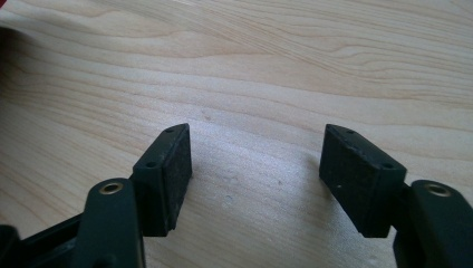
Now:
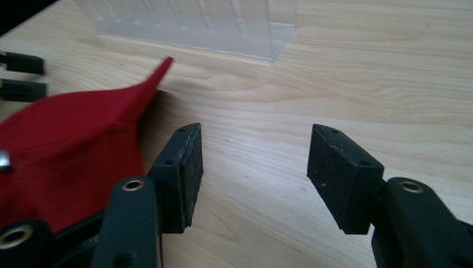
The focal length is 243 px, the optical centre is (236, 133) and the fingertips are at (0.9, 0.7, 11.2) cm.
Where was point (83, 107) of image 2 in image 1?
out of view
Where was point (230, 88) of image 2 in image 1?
[129, 34]
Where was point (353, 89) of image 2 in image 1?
[305, 47]
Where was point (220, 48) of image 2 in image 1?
out of view
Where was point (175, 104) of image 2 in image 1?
[34, 53]
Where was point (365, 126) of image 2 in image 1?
[321, 100]
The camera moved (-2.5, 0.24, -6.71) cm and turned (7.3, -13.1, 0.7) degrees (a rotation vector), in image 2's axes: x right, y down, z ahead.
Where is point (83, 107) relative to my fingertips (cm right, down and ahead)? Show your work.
In image 1: out of view, so can't triangulate
Depth ≈ 24.3 cm
Right of the camera = (x - centre x) * depth / focal length = (83 - 236) * 24.3 / 243 = -15.3 cm
Down from the camera = (y - centre y) * depth / focal length = (107 - 133) * 24.3 / 243 = -2.6 cm
Offset = (right, down, depth) - fingertips = (-15.3, -2.6, 24.3) - (0.9, 0.7, 11.2) = (-16.2, -3.3, 13.1) cm
Is that point where the fingertips would close? no
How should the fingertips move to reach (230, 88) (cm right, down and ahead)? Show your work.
In image 1: (129, 34)
Lens distortion: small
With the camera's turn undone = (129, 34) rotated by (-7.3, 13.1, -0.7) degrees = (192, 75)
Shift in x = 192 - 230 = -38 px
Pixels from centre = 192 - 236 = -44 px
Depth = (focal length * move right - pixels from centre * move ahead) / shift = (243 * (-2.5) - (-44) * (-6.71)) / (-38) = (-607.5 - 295.24) / (-38) = -902.74 / (-38) = 23.8 cm
Right of the camera = (x - centre x) * depth / focal length = (230 - 236) * 23.8 / 243 = -0.6 cm
Down from the camera = (y - centre y) * depth / focal length = (88 - 133) * 23.8 / 243 = -4.4 cm
Offset = (right, down, depth) - fingertips = (-0.6, -4.4, 23.8) - (0.9, 0.7, 11.2) = (-1.5, -5.1, 12.6) cm
Is that point where the fingertips would close? no
